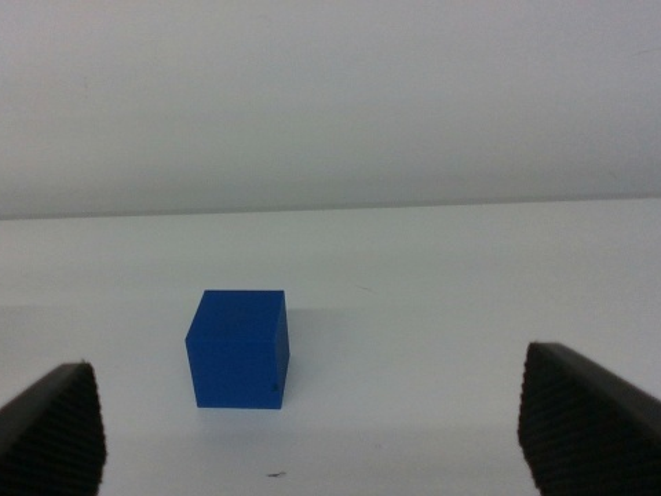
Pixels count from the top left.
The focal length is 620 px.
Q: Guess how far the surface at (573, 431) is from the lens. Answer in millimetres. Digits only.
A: 101
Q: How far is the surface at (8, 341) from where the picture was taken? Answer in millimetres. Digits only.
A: 422
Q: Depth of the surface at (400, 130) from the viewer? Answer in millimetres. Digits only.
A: 626
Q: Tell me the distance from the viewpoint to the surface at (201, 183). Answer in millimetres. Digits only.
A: 651
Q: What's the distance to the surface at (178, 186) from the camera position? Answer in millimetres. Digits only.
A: 651
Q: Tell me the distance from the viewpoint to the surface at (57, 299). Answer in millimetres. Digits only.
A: 463
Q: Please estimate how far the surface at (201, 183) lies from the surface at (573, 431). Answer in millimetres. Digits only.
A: 584
